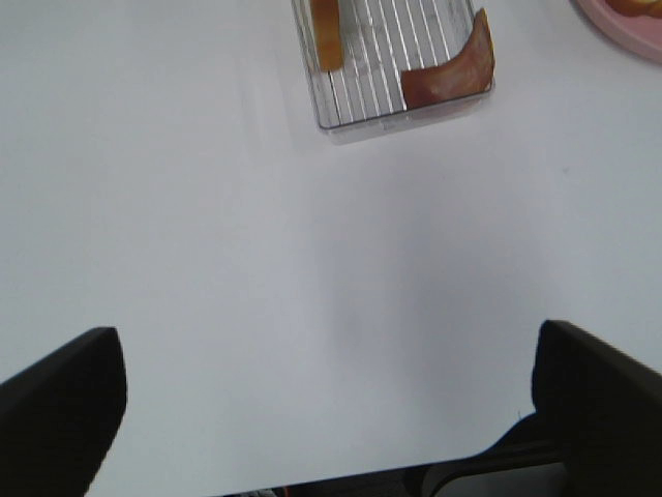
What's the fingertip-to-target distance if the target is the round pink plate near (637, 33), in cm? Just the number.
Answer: 40.2
